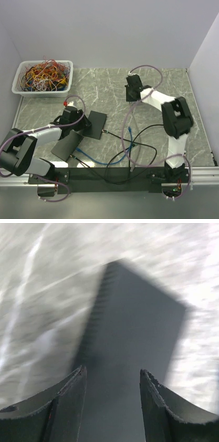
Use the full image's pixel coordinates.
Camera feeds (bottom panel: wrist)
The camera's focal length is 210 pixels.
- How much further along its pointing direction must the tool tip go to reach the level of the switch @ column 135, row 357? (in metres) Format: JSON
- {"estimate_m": 0.029}
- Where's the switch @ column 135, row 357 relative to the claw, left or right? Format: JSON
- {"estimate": "right"}
